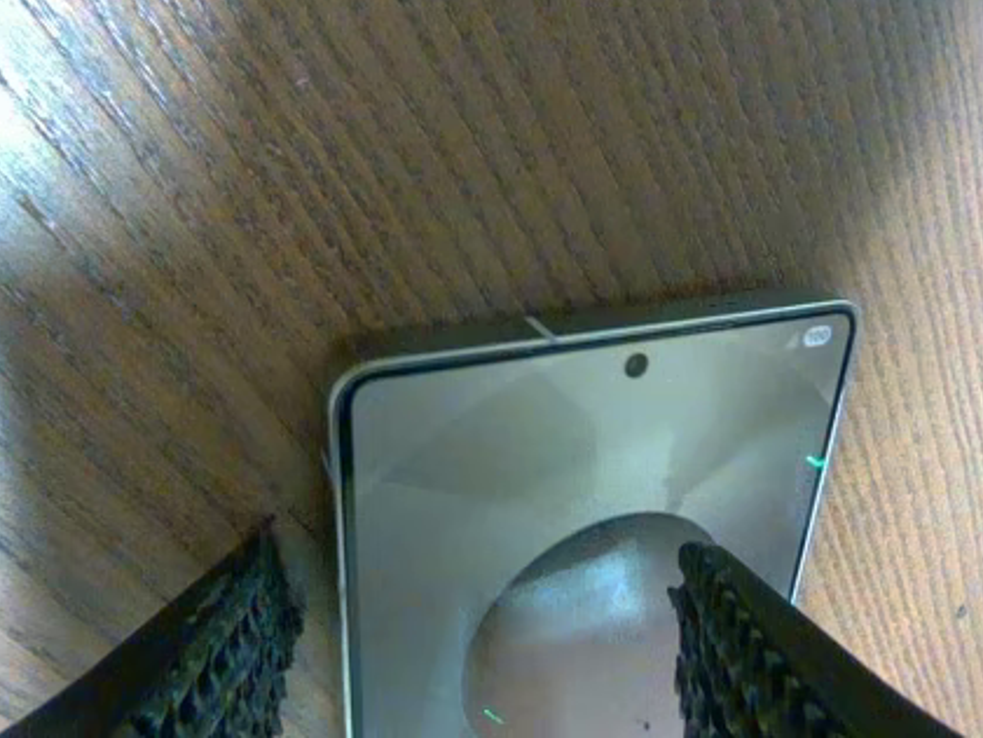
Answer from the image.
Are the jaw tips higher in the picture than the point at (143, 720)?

yes

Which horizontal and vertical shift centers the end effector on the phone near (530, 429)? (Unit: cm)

right 0.5 centimetres, up 1.4 centimetres

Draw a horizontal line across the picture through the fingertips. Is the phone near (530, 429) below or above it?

above

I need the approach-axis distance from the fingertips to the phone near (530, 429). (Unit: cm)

1.4 centimetres

